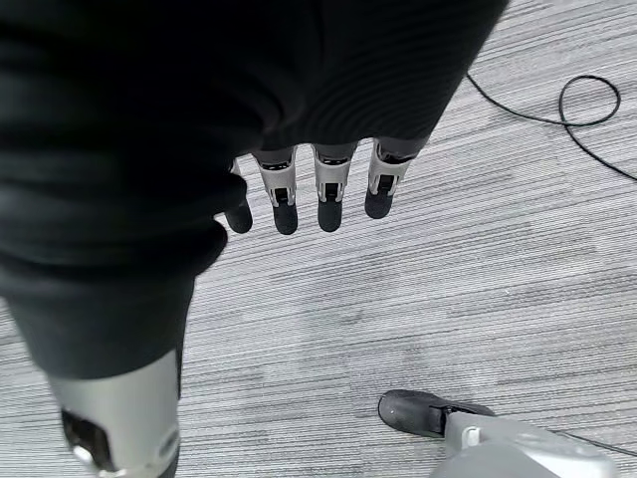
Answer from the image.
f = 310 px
[INFO] camera depth of pixel [540, 254] (centimeters): 57.1
[INFO] pixel [331, 266] depth estimate (centimeters): 66.4
[INFO] pixel [263, 163] → pixel [610, 277] length (centimeters): 67.5
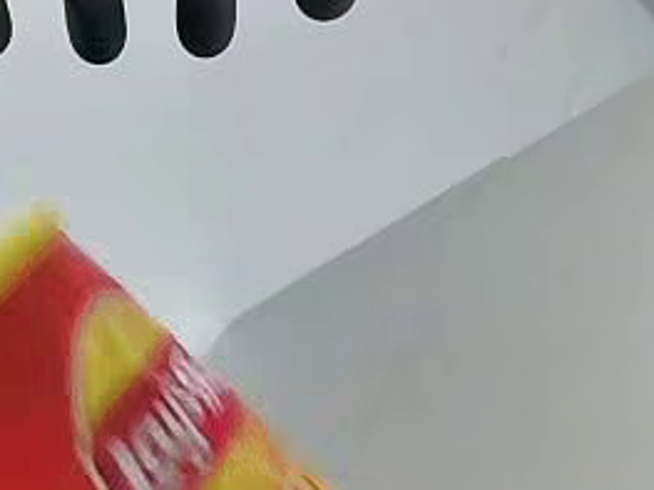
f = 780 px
[INFO] camera depth of pixel [540, 344] (centimeters): 42.9
[INFO] pixel [100, 471] depth estimate (centimeters): 11.7
[INFO] pixel [202, 13] → pixel [100, 471] length (centimeters): 9.9
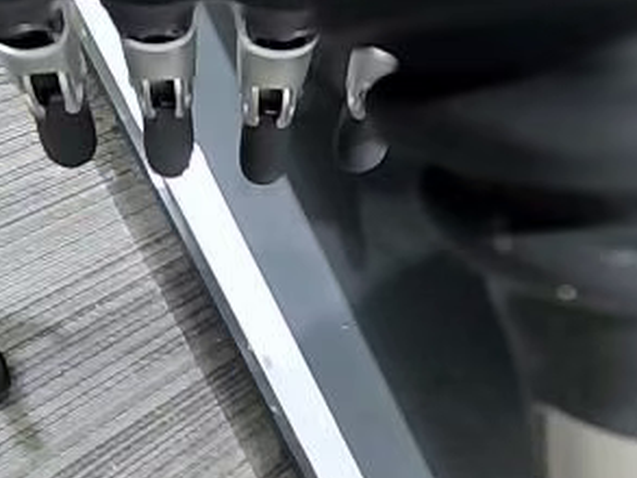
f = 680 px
[INFO] camera depth of pixel [418, 463] (centimeters): 61.3
[INFO] pixel [22, 379] depth estimate (centimeters): 59.4
[INFO] pixel [144, 257] → pixel [22, 379] length (centimeters): 15.9
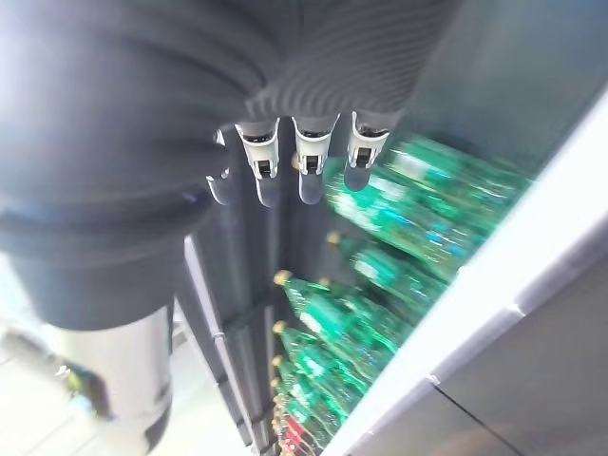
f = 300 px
[INFO] camera depth of pixel [176, 246] (centimeters): 6.4
[INFO] pixel [407, 291] depth estimate (centimeters): 44.3
[INFO] pixel [176, 246] → pixel [342, 61] length (centimeters): 5.4
